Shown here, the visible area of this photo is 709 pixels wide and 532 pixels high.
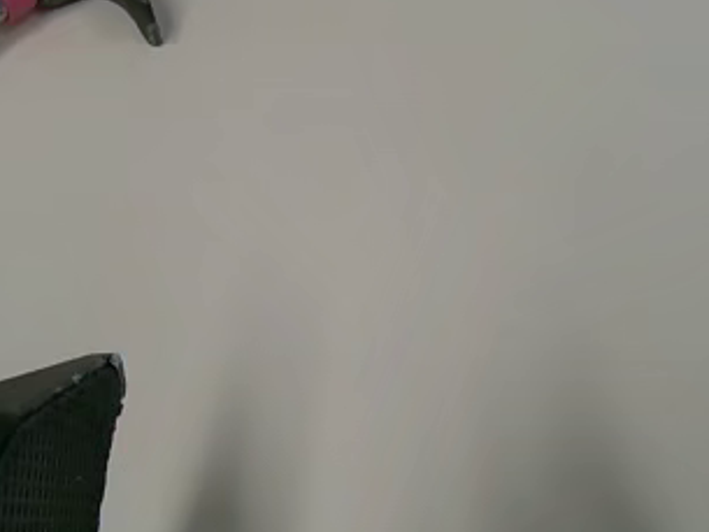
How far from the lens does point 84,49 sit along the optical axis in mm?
193

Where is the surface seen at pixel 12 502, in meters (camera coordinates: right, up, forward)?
(-0.027, -0.018, 0.070)

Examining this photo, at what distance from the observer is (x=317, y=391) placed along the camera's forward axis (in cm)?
13.4

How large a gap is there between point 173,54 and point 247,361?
7.8cm

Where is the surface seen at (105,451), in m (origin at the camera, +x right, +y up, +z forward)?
(-0.027, -0.020, 0.097)

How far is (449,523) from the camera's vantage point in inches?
4.66

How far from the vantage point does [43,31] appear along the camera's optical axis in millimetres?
203

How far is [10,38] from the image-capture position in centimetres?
20.4

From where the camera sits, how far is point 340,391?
0.133 m

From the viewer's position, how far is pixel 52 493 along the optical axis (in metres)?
0.079

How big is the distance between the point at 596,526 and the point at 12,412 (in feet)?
0.247

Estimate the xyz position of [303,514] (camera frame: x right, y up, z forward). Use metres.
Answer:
(-0.007, -0.033, 0.121)

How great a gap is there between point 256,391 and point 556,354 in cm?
4.4

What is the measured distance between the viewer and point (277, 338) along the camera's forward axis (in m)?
0.140

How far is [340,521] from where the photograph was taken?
0.120 meters
